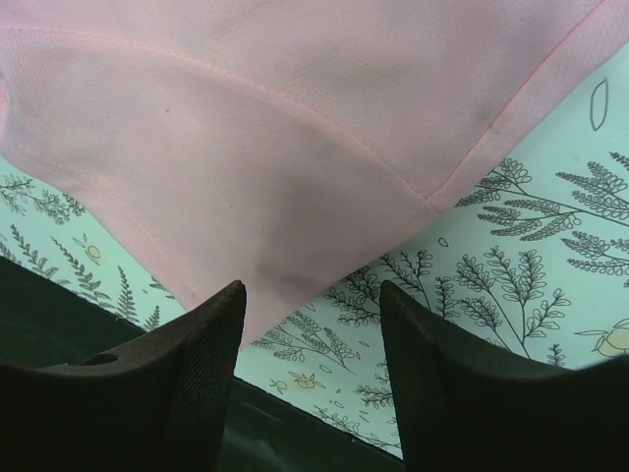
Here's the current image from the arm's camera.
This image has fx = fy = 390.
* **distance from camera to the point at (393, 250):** 14.3 cm
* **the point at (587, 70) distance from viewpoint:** 10.1 cm
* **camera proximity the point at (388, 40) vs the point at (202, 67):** The point at (388, 40)
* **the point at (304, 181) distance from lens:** 14.2 cm
